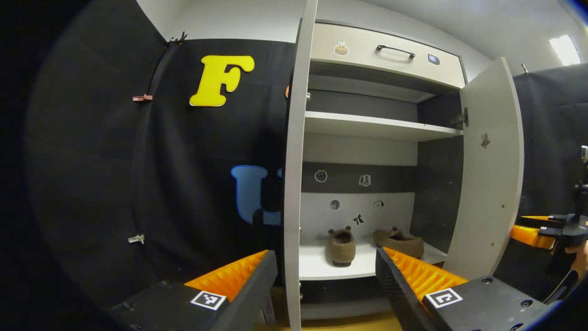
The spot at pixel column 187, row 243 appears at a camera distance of 0.866 m.
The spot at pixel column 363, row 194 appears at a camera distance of 0.715 m.
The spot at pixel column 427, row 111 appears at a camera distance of 0.621 m.
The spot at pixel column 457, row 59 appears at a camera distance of 0.422 m.
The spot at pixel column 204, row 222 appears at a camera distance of 0.890 m.
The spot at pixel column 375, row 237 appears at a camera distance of 0.635 m.
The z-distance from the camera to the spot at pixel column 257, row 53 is 0.943 m.
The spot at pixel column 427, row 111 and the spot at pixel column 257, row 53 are 0.905 m apart.
